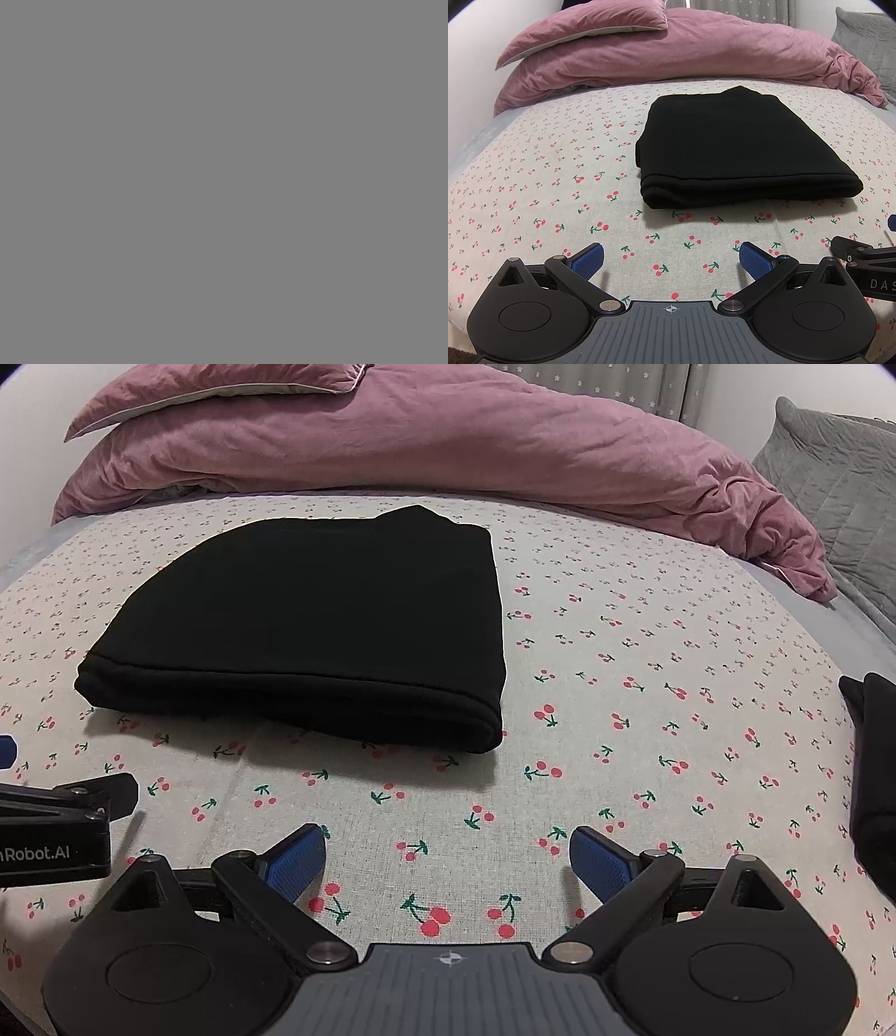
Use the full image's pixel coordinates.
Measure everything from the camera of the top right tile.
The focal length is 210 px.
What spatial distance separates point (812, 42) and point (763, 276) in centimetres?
85.8

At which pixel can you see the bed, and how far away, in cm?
[546,182], 23.3 cm

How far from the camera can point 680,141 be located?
0.700ft

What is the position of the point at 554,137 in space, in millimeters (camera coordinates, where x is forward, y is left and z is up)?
(321, 212, 99)

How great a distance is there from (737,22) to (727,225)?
2.230ft

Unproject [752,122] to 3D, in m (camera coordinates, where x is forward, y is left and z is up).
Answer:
(0.250, -0.105, 0.093)

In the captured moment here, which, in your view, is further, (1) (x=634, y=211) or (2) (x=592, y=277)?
(1) (x=634, y=211)

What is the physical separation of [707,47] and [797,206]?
0.505 meters

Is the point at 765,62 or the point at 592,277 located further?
the point at 765,62

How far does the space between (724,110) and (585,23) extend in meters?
0.520

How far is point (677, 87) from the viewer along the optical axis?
18.31 inches

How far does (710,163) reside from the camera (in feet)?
0.611

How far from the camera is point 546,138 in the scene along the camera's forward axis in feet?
1.067

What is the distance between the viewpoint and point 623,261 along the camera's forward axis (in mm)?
157

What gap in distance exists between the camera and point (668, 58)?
47.9 cm

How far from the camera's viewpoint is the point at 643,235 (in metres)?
0.175

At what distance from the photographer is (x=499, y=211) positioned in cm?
19.9

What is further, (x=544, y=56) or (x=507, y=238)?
(x=544, y=56)
